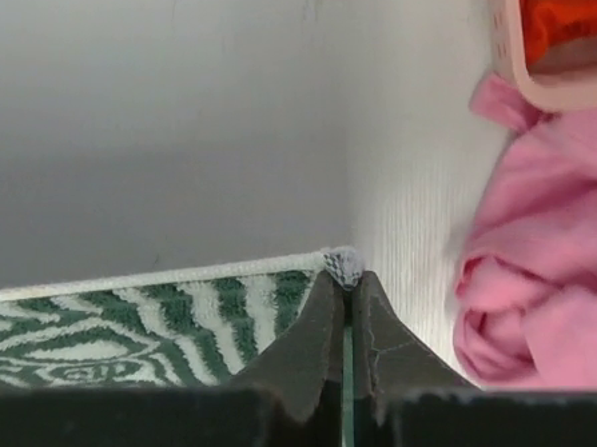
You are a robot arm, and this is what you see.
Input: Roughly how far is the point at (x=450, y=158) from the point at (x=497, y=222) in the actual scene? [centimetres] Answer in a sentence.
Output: The distance is about 5cm.
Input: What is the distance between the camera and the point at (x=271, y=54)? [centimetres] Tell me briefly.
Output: 33cm, roughly.
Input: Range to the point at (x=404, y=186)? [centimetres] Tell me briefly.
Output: Estimated at 33cm.
